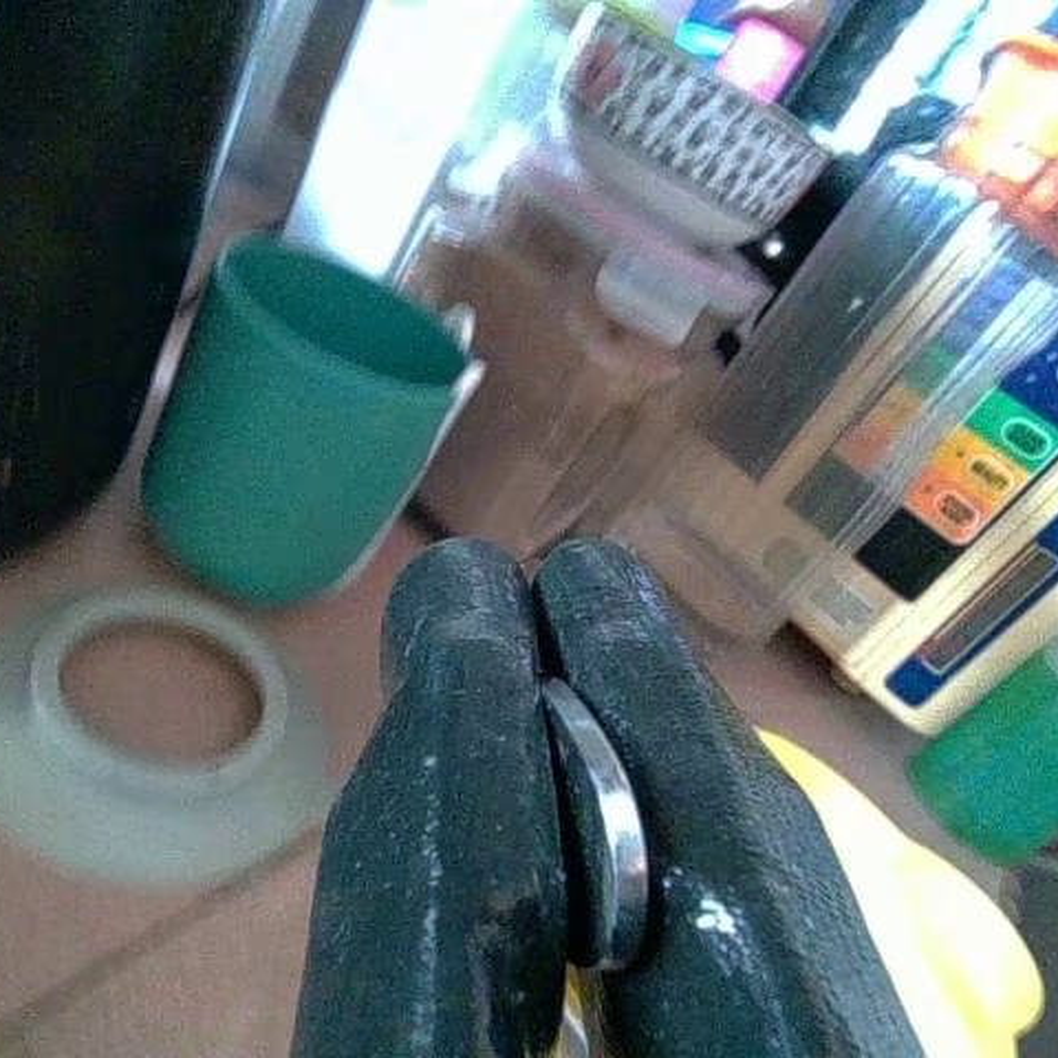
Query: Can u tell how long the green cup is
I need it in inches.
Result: 4.2 inches
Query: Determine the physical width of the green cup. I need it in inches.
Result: 2.9 inches
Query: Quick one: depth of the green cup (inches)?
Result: 9.0 inches
